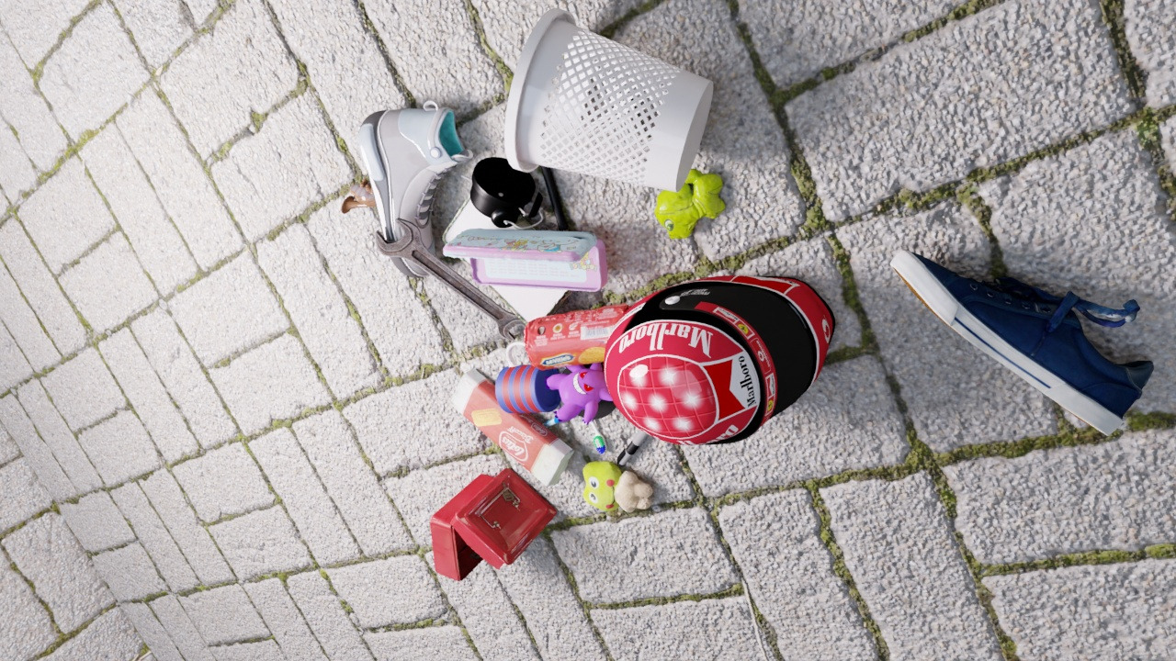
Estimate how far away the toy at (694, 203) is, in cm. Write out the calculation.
Edge pixels: (658, 223), (721, 177)
Physical size ≈ 9.9 cm
Size in pixels = √((721 − 658)² + (223 − 177)²) = 78 px
Focal length ≈ 840 px
Depth = focal length × physical size / size in pixels = 840 × 9.9 / 78 = 106.6 cm
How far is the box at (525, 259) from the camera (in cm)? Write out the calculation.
Edge pixels: (443, 254), (607, 261)
Physical size ≈ 22.3 cm
Size in pixels = √((607 − 443)² + (261 − 254)²) = 164 px
Depth = focal length × physical size / size in pixels = 840 × 22.3 / 164 = 114.2 cm
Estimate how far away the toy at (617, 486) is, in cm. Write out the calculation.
Edge pixels: (582, 491), (653, 491)
Physical size ≈ 11.1 cm
Size in pixels = 653 − 582 = 71 px
Depth = focal length × physical size / size in pixels = 840 × 11.1 / 71 = 131.3 cm
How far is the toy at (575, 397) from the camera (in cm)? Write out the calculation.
Edge pixels: (548, 386), (607, 386)
Physical size ≈ 8.5 cm
Size in pixels = 607 − 548 = 59 px
Depth = focal length × physical size / size in pixels = 840 × 8.5 / 59 = 121.0 cm
